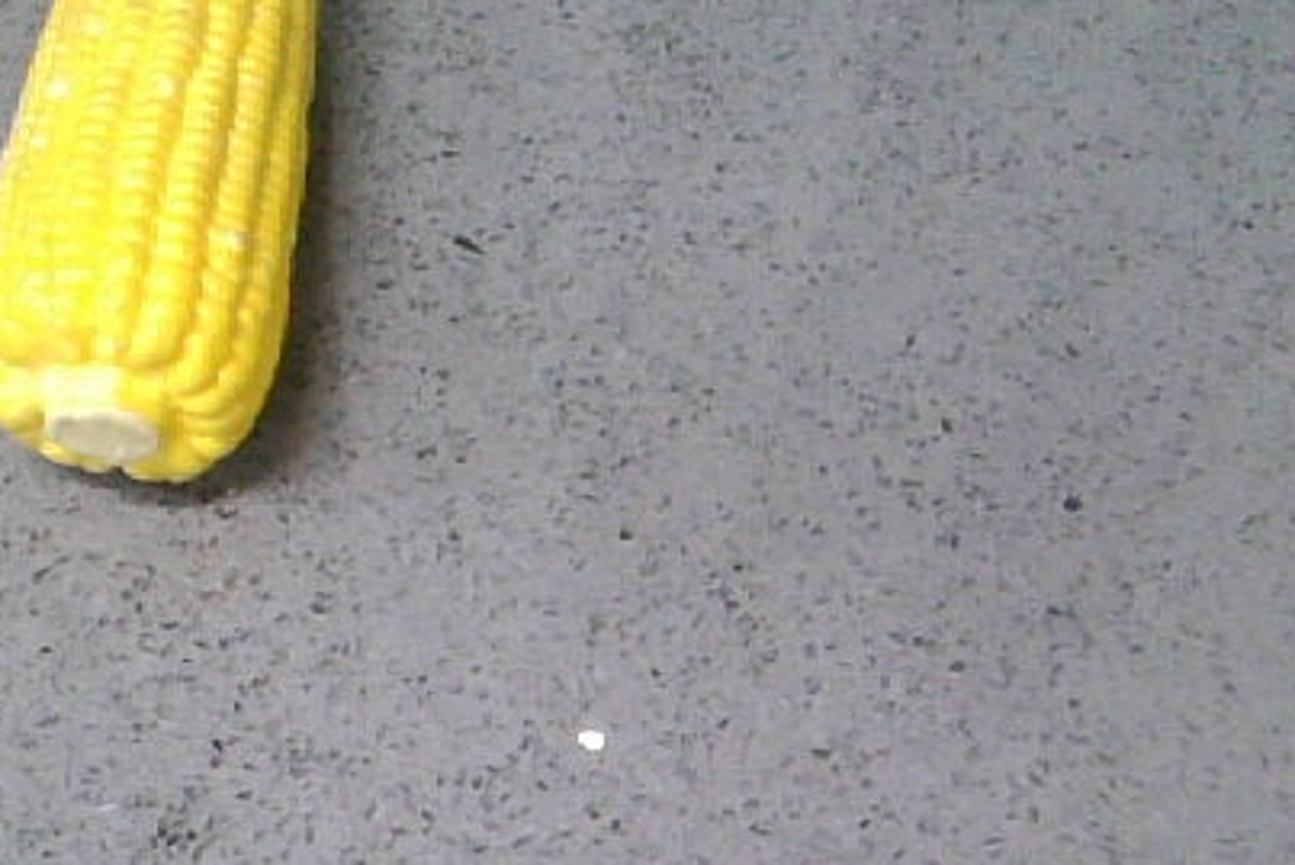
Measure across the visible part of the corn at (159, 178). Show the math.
Real span ~ 4.9 cm
Endpoints: (4, 156), (300, 199)
Span in pixels = sqrt((300 - 4)**2 + (199 - 156)**2) = 299 px
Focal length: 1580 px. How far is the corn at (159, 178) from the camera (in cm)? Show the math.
Distance from the camera = focal length * real span / span in pixels = 1580 * 4.9 / 299 = 25.9 cm
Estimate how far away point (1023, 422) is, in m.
0.299
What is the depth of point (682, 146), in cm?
33.2
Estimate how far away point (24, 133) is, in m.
0.266
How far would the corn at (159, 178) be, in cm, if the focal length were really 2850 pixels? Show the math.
Distance from the camera = focal length * real span / span in pixels = 2850 * 4.9 / 299 = 46.7 cm
